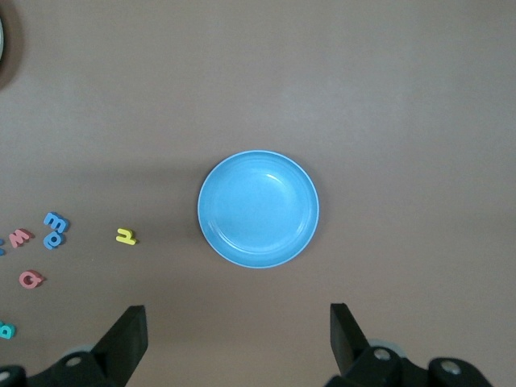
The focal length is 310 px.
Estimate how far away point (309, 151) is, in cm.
51.7
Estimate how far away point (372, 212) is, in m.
0.532
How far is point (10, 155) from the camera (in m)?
0.527
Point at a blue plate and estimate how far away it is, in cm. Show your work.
Position in the image: (259, 201)
Edges: (216, 166), (300, 251)
Size in the image = sqrt((300 - 216)^2 + (251 - 166)^2) = 120 px
Actual size: about 19.7 cm
Distance from the camera = focal length * actual size / size in the image = 310 * 19.7 / 120 = 50.9 cm
